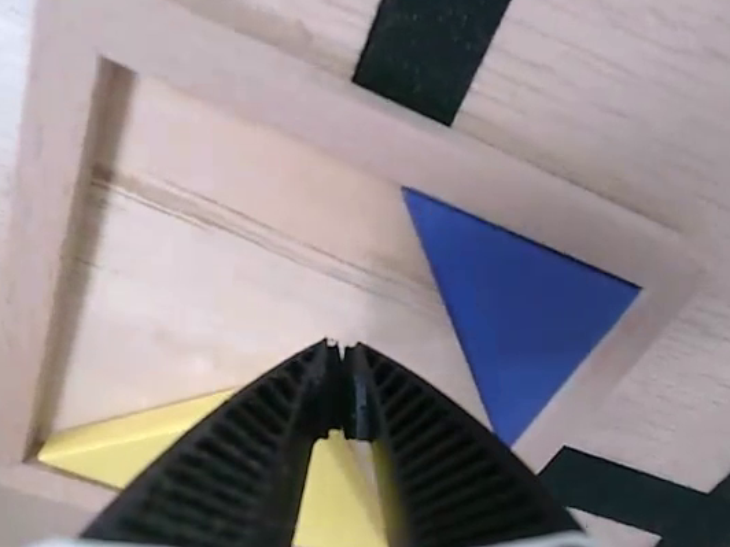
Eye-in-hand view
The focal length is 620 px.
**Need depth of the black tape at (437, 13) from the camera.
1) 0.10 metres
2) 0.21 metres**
1

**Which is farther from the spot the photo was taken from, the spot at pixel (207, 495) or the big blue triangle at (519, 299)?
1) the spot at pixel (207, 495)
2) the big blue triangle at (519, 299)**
2

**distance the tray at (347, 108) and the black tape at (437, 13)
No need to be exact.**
0.02 metres

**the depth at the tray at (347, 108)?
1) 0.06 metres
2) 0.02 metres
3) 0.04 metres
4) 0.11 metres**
4

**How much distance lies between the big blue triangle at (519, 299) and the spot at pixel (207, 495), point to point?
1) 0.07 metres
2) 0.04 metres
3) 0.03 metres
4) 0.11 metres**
1

